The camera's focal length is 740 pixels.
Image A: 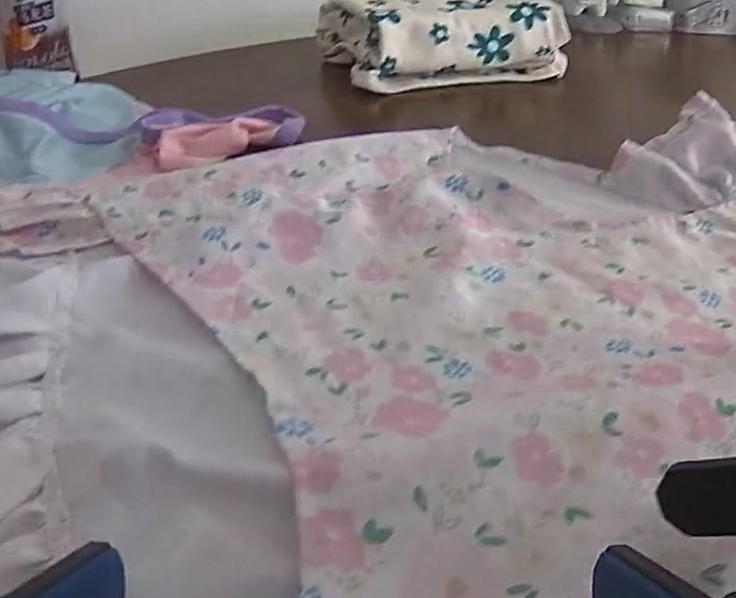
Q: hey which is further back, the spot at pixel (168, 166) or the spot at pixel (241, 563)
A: the spot at pixel (168, 166)
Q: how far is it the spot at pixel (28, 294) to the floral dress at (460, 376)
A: 167 millimetres
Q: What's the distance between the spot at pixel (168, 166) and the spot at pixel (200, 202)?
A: 71 millimetres
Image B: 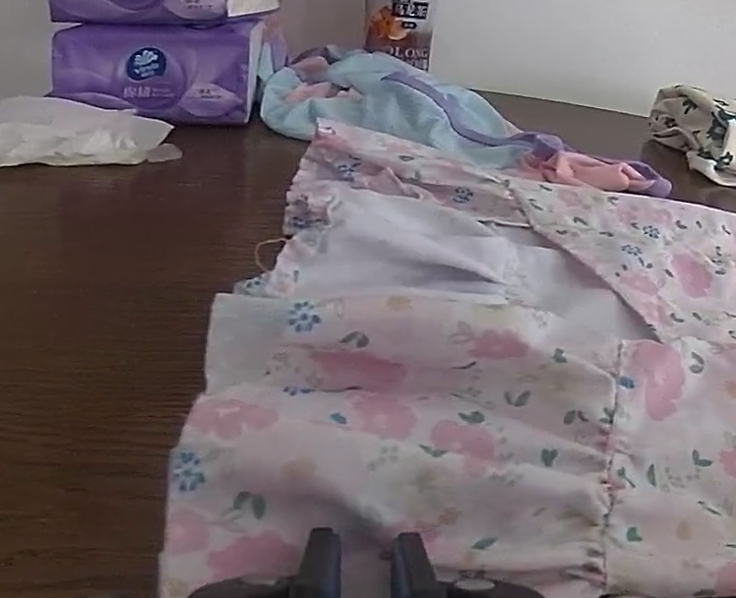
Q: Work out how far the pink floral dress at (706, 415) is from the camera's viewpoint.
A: 227 millimetres
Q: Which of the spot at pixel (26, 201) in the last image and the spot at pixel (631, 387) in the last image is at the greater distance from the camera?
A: the spot at pixel (26, 201) in the last image
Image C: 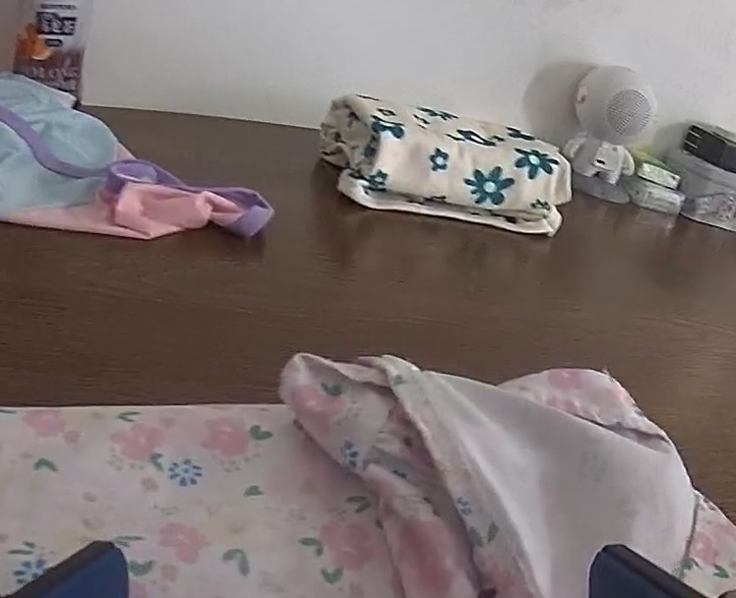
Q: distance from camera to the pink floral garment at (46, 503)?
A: 176 millimetres
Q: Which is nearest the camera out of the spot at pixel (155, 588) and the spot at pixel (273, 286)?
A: the spot at pixel (155, 588)
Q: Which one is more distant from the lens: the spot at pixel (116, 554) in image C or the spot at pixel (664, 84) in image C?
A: the spot at pixel (664, 84) in image C
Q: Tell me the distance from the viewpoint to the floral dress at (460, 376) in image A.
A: 236 millimetres
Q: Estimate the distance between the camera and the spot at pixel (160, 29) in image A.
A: 632 millimetres
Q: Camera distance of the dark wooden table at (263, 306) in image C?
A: 332 millimetres
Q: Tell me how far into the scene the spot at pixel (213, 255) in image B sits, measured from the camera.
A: 319 millimetres
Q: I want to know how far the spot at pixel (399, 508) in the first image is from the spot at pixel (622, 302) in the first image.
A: 137 millimetres
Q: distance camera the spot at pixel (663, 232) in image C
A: 651 millimetres
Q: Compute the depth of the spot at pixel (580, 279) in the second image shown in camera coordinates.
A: 319 millimetres
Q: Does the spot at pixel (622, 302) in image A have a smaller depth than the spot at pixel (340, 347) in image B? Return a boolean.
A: false
